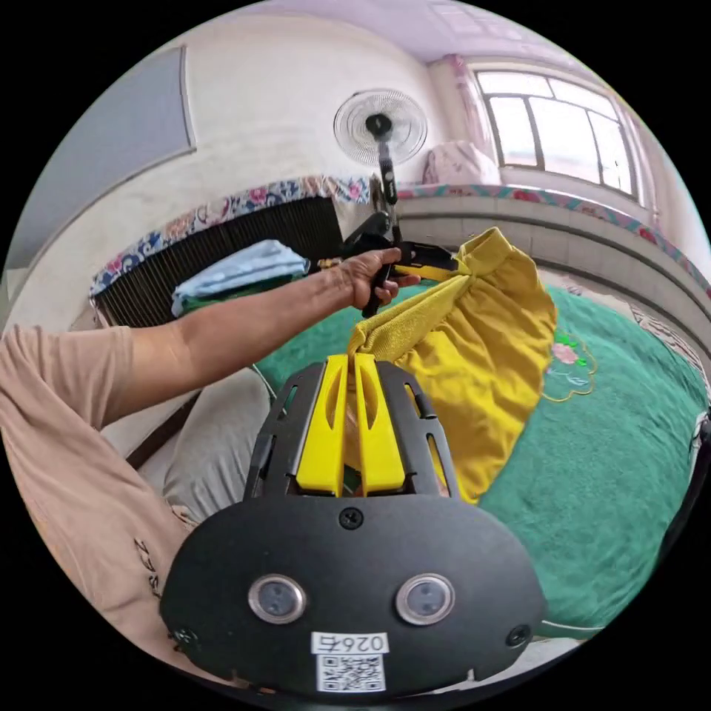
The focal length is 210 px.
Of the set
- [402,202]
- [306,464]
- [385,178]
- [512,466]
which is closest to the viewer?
[306,464]

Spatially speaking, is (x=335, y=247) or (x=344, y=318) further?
(x=335, y=247)

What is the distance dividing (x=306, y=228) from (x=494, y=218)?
1.289m

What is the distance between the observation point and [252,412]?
39.3 centimetres

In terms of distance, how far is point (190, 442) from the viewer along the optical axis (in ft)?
0.967

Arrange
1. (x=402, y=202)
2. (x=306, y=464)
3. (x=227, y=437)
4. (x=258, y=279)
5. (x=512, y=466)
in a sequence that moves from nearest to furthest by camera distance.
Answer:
(x=306, y=464)
(x=512, y=466)
(x=227, y=437)
(x=258, y=279)
(x=402, y=202)

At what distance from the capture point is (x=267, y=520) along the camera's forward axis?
43 mm

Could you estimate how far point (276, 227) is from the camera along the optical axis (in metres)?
1.007

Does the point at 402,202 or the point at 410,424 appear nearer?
the point at 410,424

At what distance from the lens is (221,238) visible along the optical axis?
0.833 m

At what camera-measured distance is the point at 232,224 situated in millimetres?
842

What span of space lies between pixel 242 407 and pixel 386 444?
15.82 inches

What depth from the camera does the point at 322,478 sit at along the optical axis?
0.061 meters

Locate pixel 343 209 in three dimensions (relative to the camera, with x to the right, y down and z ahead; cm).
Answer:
(-10.8, -113.5, 131.0)

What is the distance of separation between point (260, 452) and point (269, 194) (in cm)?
137.7

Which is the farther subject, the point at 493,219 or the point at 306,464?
the point at 493,219

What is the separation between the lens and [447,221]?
1.300m

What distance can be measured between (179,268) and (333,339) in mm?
932

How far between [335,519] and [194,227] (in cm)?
127.4

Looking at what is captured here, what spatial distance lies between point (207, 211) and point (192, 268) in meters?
0.310

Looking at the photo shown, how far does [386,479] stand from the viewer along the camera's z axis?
0.060 m

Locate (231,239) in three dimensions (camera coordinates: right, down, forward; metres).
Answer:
(-0.668, -0.650, 0.871)

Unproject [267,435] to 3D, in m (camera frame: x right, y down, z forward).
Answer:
(-0.035, 0.028, 0.074)
